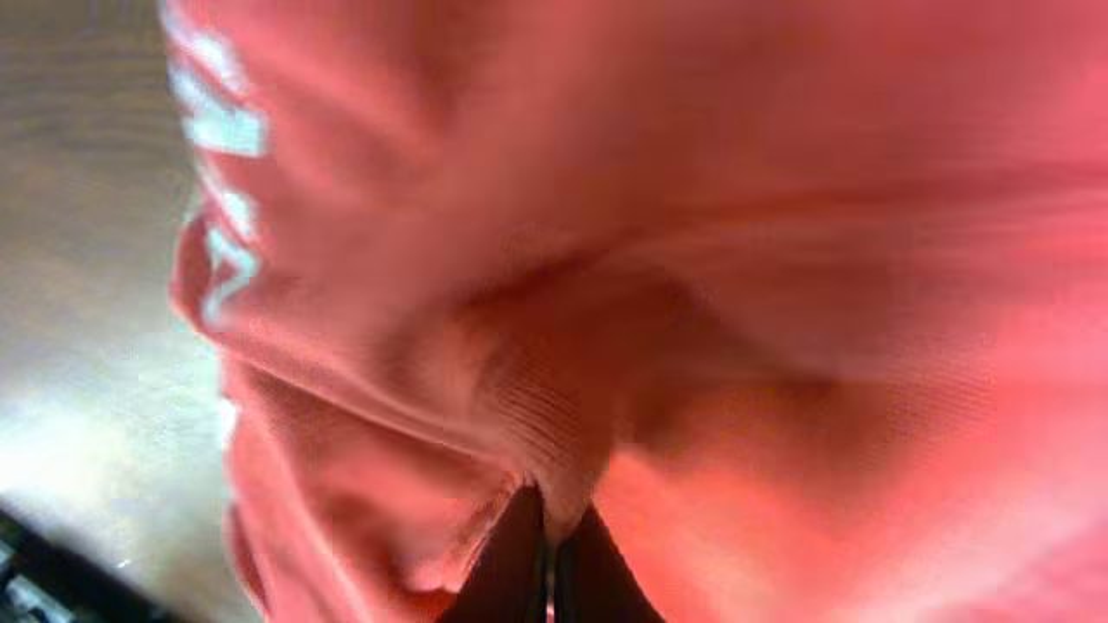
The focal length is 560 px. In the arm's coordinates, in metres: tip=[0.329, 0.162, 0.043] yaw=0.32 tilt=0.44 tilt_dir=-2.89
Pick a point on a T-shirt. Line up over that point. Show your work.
T-shirt: pixel (651, 258)
Spot straight below the gripper: (621, 404)
Error right in the image ~ 0.002 m
Error up in the image ~ 0.032 m
Image right, in the arm's axes = (cos(yaw), sin(yaw)) = (cos(0.32), sin(0.32)) = (0.949, 0.315)
Image up, in the arm's axes = (-sin(yaw), cos(yaw)) = (-0.315, 0.949)
Move = error right * image right + error up * image up = 0.002 * (0.949, 0.315) + 0.032 * (-0.315, 0.949) = (-0.008, 0.031) m
Goal = tip + move = (0.329, 0.162) + (-0.008, 0.031) = (0.321, 0.193) m
Distance to move = sqrt((-0.008)**2 + 0.031**2) = 0.032 m
Lined up to begin with (within 0.02 m)? 0.032 >= 0.02, so no
